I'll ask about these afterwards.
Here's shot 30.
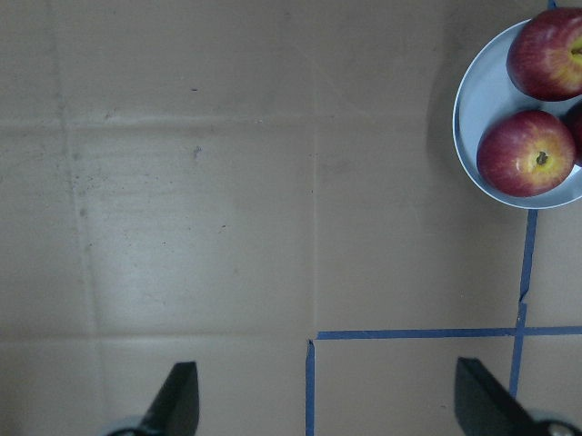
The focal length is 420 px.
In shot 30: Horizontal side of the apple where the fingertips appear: left
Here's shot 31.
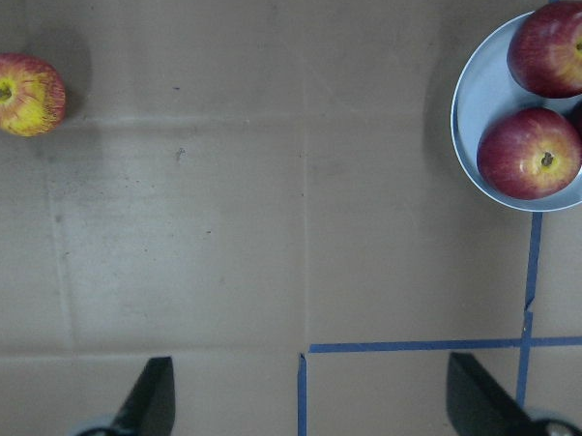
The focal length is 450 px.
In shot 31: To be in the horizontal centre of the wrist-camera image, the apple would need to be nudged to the right.
